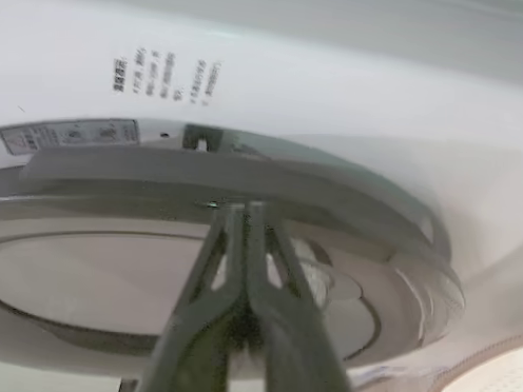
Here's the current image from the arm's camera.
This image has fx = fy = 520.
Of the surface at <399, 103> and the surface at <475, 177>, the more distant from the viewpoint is the surface at <475, 177>.
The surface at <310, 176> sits 278 millimeters from the camera.
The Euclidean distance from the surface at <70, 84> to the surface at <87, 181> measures 51 millimeters.
